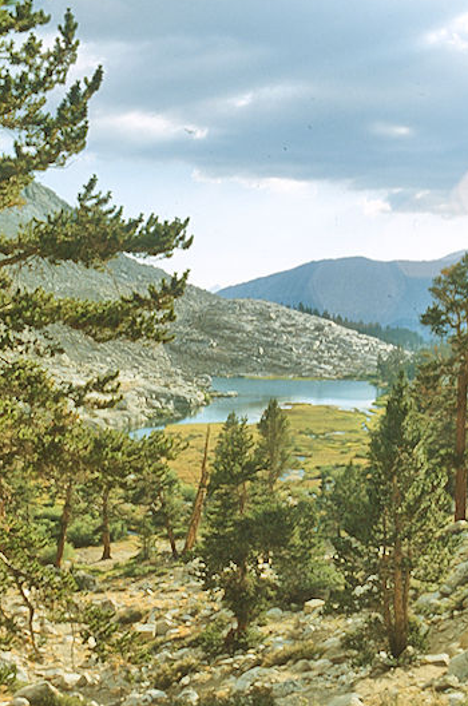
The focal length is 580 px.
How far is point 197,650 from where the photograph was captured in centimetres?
1786

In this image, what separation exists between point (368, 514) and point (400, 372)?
3806mm

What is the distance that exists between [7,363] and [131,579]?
2365 centimetres

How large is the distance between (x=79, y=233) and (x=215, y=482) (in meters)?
12.2

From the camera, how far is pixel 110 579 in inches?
1187

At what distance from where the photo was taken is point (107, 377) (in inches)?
398

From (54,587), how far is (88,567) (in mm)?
27490

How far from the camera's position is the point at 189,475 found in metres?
68.9

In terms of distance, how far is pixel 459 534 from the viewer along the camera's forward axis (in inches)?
884

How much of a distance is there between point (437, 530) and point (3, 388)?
1036 centimetres

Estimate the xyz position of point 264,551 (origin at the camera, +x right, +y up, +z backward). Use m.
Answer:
(0.95, -6.30, -17.96)

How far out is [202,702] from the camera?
12649 millimetres

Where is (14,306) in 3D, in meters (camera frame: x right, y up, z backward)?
(-3.28, 0.68, -8.60)

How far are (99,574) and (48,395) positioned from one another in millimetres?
26369

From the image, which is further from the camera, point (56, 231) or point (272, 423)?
point (272, 423)

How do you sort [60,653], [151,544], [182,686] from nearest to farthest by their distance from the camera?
[182,686], [60,653], [151,544]

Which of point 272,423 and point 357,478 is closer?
point 357,478

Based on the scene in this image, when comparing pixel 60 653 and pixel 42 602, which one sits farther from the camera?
pixel 60 653

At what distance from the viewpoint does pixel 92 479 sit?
892cm

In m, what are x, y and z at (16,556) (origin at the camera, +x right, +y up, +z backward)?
(-3.14, -2.95, -8.16)

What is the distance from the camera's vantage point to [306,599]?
22869 millimetres

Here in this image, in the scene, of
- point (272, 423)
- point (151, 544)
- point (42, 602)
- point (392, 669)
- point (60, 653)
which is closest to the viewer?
point (42, 602)

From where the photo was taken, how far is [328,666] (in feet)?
45.0
